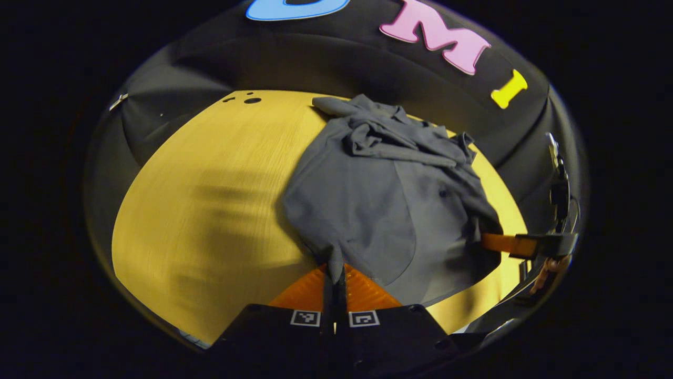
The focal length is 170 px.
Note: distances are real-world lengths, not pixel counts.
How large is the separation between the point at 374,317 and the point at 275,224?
6.27 inches

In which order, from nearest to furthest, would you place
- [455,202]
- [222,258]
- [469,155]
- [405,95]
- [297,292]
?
[297,292] < [222,258] < [455,202] < [469,155] < [405,95]

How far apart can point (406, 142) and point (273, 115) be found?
31.7cm

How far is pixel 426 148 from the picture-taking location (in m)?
0.33

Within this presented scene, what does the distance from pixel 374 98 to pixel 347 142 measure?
0.34 m

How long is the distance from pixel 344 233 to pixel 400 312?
0.427 ft

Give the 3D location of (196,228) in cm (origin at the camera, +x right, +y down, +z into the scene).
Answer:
(-18.2, 5.1, 15.9)

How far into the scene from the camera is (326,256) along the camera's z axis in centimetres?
15.8

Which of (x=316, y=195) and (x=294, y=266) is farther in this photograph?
(x=316, y=195)

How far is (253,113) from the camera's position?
1.128 ft

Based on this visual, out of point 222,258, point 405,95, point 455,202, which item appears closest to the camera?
point 222,258

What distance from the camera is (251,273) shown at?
0.480 feet

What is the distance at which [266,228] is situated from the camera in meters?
0.18

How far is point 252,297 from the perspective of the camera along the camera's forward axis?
0.13 metres

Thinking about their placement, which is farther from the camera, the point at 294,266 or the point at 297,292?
the point at 294,266

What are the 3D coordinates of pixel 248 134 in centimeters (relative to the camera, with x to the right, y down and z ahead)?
(-17.6, -13.7, 28.9)

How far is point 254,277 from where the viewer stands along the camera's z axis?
0.14 metres

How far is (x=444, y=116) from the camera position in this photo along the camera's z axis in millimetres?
492

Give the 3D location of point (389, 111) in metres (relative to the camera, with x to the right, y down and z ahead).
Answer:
(0.172, -0.299, 0.463)

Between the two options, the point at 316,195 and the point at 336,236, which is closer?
the point at 336,236

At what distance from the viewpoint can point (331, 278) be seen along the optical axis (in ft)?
0.37

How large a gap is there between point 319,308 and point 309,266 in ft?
0.30

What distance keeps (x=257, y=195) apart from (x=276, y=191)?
28 millimetres
